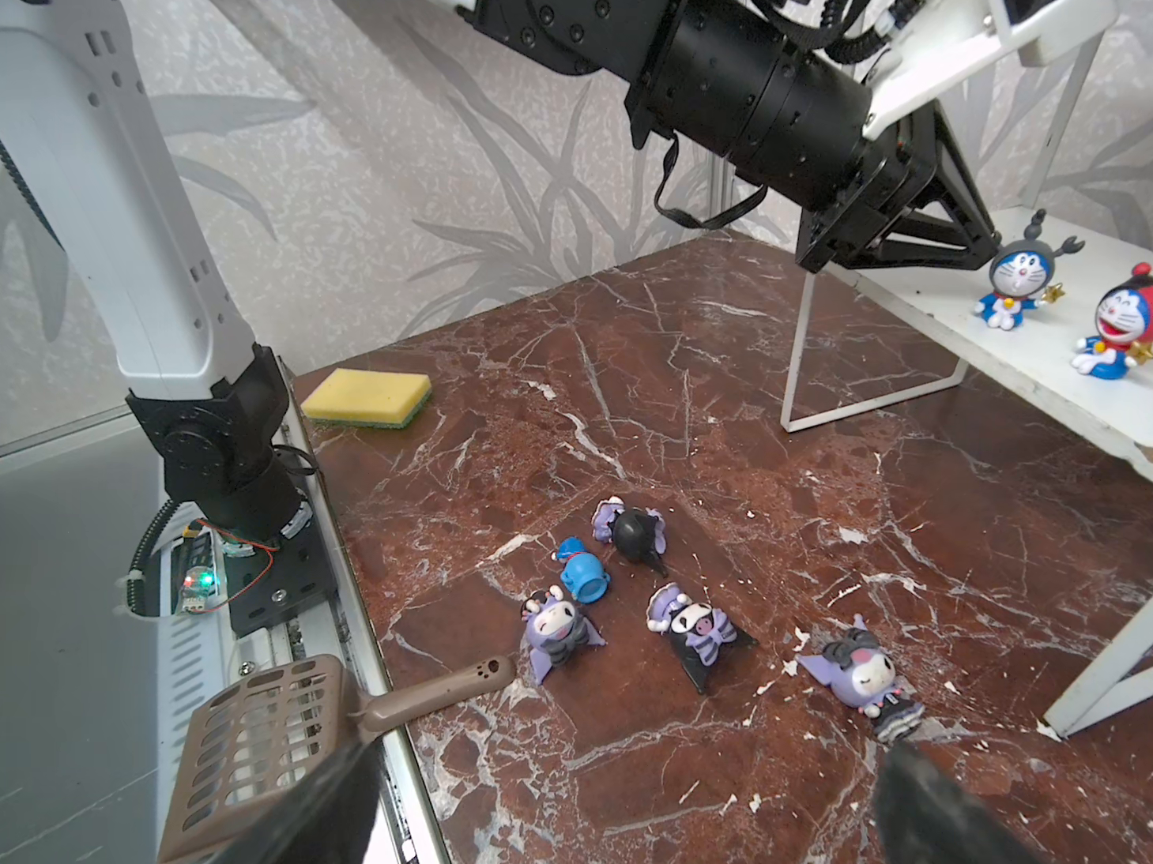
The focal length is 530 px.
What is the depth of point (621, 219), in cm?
86.6
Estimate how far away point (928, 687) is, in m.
0.33
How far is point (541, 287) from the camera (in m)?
0.85
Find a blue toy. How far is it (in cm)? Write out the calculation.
Location: (582, 577)
Opposite edges: (560, 544), (600, 597)
Size in pixels = sqrt((600 - 560)**2 + (597 - 544)**2) = 66 px
Actual size ~ 4.7 cm
Depth = focal length * actual size / size in pixels = 530 * 4.7 / 66 = 37.7 cm
